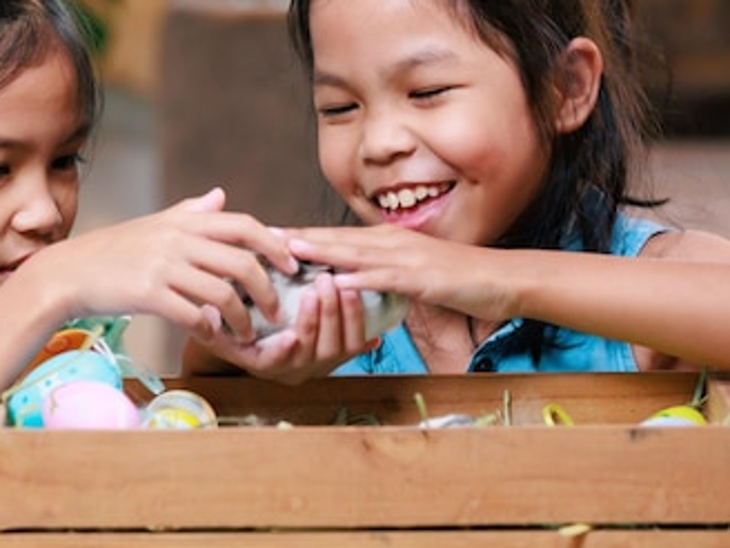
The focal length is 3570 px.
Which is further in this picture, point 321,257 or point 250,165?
point 250,165

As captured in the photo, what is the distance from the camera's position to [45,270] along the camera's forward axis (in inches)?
80.2

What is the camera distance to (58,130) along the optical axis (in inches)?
97.3

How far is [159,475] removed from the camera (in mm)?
1801

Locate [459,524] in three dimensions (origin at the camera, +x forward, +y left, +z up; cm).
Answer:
(182, -5, -13)

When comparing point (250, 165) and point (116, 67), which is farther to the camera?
point (116, 67)

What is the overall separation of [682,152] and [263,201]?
0.60 m

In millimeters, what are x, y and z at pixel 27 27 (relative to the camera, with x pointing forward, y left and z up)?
(2508, 238, 173)

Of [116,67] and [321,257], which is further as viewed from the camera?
[116,67]

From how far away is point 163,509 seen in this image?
1.81 m

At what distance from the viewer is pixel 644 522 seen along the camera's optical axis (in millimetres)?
1822

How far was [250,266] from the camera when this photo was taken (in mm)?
2012

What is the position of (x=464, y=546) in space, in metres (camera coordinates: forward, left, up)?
(1.82, -0.05, -0.14)

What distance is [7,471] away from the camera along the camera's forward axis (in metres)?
1.80

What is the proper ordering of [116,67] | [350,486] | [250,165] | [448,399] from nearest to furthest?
1. [350,486]
2. [448,399]
3. [250,165]
4. [116,67]

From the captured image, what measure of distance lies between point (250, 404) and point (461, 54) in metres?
0.39

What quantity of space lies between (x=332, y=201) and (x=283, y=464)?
4.25ft

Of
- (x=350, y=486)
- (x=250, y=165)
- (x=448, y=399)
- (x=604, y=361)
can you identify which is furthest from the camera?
(x=250, y=165)

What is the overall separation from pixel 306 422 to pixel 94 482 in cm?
41

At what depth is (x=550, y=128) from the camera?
2.58m

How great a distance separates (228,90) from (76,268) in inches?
117

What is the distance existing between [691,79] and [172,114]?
0.88 m

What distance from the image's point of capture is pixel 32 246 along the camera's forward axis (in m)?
2.48
